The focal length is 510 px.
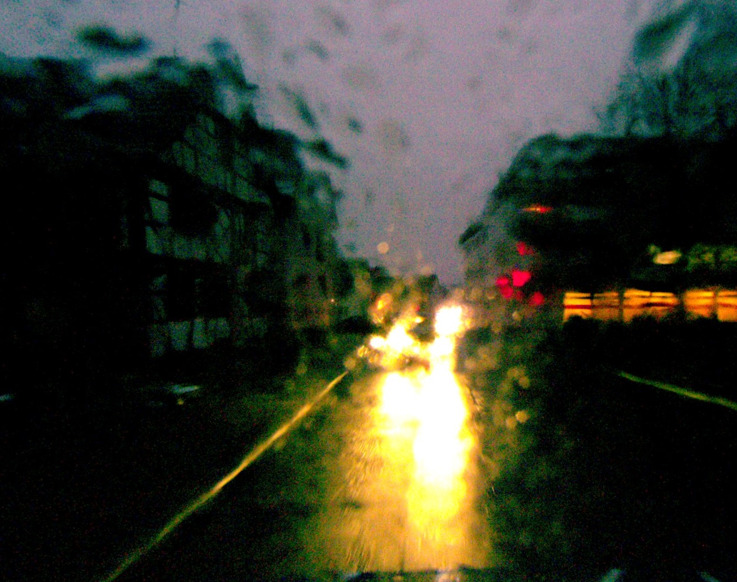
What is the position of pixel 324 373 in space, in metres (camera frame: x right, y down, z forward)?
(-1.18, 2.30, 14.37)

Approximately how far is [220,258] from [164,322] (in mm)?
3198

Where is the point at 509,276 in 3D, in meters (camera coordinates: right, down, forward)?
(9.92, -1.06, 34.87)

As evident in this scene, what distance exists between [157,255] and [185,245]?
1249mm

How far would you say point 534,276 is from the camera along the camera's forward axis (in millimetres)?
30940

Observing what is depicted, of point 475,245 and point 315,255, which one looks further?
point 475,245

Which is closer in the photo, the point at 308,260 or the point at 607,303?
the point at 308,260

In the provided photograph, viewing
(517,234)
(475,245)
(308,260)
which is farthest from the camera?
(475,245)

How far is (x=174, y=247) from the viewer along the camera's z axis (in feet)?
44.0

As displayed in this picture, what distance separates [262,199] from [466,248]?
47.8 m

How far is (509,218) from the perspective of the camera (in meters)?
34.9

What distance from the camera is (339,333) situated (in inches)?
1154

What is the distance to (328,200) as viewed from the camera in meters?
27.4

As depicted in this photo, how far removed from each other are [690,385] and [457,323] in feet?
136

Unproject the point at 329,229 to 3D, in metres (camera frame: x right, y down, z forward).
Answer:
(-1.93, -3.21, 27.54)

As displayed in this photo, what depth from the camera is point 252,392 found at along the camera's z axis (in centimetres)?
1114

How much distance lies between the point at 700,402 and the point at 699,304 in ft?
94.7

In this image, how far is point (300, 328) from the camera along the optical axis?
2238cm

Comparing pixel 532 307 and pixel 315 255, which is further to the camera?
pixel 532 307

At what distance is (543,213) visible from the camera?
39.5 m

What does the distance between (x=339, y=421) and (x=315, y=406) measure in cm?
153

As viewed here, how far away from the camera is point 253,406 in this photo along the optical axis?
945cm

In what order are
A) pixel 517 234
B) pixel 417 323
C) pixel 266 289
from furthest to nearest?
1. pixel 517 234
2. pixel 266 289
3. pixel 417 323
